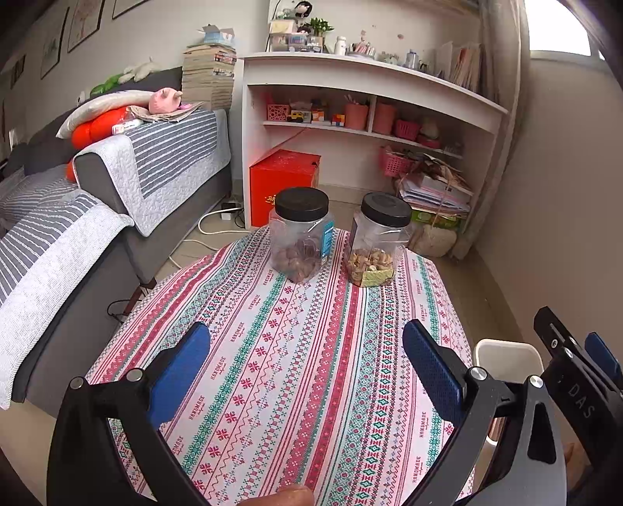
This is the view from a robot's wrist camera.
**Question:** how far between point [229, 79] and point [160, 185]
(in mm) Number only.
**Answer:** 686

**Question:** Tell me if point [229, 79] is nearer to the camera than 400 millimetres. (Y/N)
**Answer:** N

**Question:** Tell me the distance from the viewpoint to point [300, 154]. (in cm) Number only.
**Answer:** 112.1

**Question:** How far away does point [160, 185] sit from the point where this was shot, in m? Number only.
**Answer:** 0.662

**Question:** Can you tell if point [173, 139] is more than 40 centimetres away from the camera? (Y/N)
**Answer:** Y

